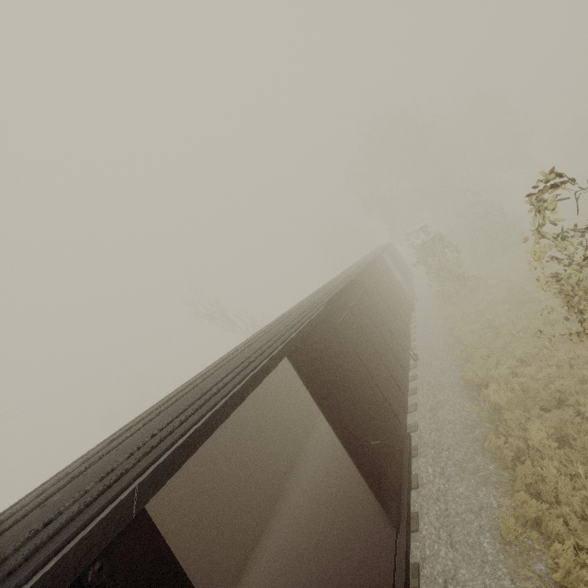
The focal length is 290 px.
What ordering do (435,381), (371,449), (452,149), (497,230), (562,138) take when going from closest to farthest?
(371,449), (435,381), (497,230), (452,149), (562,138)

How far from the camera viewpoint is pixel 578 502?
17.1 feet

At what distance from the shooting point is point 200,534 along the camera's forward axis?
560 centimetres

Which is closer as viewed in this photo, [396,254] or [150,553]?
[150,553]

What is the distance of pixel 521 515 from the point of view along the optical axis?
18.1 feet

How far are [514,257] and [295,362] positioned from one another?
66.3 feet

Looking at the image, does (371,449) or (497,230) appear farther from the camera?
(497,230)

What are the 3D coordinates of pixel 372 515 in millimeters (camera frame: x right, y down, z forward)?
(1407, 3974, 5266)

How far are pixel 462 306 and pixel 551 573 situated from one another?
1395cm

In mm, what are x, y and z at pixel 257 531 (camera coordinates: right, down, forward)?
(-805, 5267, 6520)

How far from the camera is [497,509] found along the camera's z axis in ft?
18.6

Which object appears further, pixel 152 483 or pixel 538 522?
pixel 538 522

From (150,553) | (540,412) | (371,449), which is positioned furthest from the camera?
(540,412)

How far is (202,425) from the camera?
2768mm

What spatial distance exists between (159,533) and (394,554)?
3952 mm

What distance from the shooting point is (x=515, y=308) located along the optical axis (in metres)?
12.6

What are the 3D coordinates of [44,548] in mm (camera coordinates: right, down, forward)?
(-1560, 1589, 1839)

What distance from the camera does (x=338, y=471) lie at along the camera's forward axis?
22.9 ft

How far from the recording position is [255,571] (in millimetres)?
5660

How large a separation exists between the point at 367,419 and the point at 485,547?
2812 millimetres
